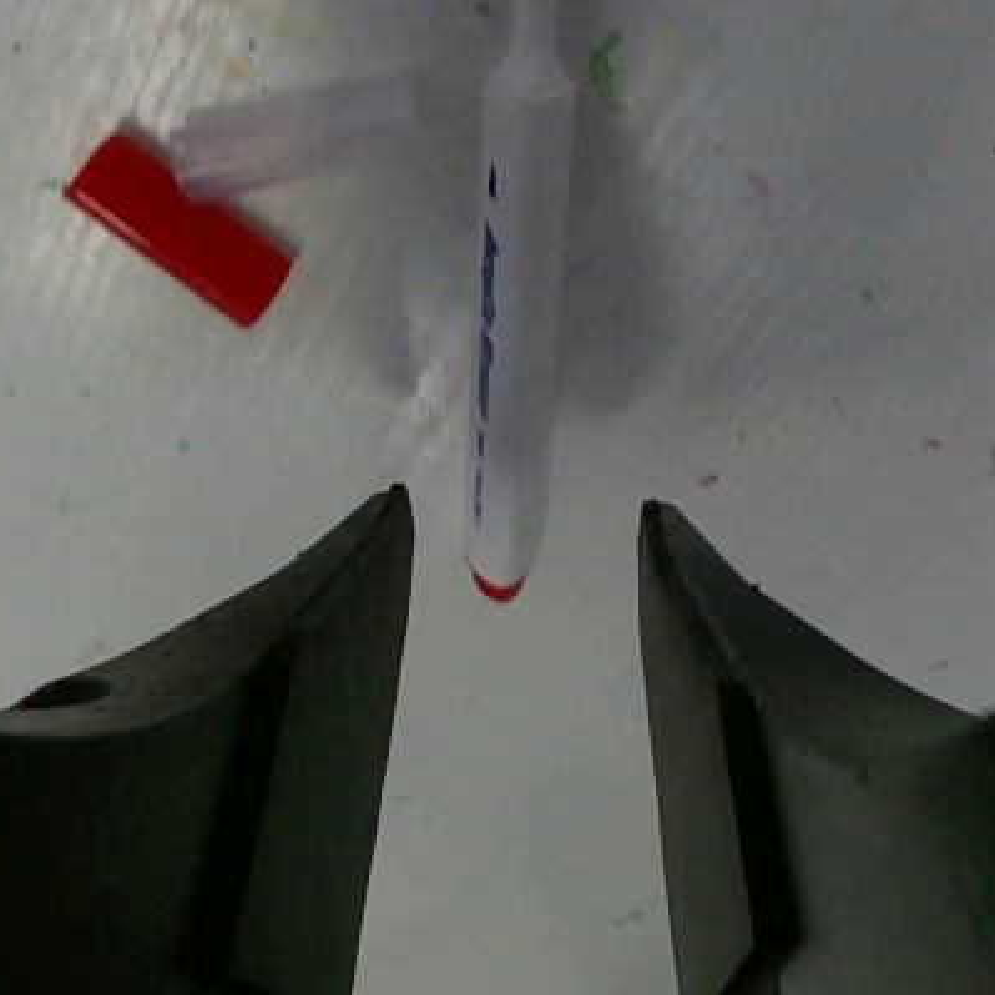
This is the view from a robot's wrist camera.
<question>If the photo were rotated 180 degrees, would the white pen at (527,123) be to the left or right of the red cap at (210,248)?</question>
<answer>Left.</answer>
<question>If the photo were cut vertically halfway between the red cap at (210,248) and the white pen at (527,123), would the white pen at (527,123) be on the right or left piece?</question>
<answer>Right.</answer>
